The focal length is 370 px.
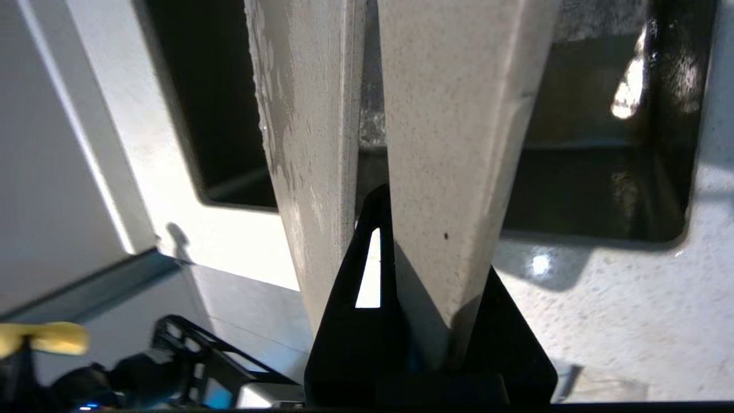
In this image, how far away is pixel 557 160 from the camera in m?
0.38

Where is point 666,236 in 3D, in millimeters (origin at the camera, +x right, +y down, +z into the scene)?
(187, 19, 229)

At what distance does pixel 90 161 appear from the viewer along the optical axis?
1.767ft

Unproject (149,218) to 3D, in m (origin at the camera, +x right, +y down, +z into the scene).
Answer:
(-0.355, 0.020, 0.600)

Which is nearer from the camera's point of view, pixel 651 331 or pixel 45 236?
pixel 651 331

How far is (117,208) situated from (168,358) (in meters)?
0.25

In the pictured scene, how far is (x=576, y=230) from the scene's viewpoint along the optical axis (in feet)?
0.85

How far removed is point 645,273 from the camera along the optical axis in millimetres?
227

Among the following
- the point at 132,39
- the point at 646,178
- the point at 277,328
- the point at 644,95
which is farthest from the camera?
the point at 277,328

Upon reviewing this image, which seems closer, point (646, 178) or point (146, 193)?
point (646, 178)

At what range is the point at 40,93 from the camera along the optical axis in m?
0.49

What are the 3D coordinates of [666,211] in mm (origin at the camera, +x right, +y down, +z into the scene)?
(203, 4, 249)

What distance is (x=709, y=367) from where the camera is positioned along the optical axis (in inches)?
8.90

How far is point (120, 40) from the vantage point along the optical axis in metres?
0.46

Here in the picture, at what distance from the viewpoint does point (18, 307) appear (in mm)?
511

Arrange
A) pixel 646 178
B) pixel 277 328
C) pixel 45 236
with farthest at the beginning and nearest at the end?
pixel 277 328 → pixel 45 236 → pixel 646 178

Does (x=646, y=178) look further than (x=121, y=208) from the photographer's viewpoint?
No

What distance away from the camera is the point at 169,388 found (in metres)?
0.57

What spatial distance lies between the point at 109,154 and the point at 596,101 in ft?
2.12

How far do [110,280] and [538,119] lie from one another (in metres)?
0.68

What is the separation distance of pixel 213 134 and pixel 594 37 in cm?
46.5

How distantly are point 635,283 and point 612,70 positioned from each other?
9.41 inches

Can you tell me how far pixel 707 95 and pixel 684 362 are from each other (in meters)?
0.17
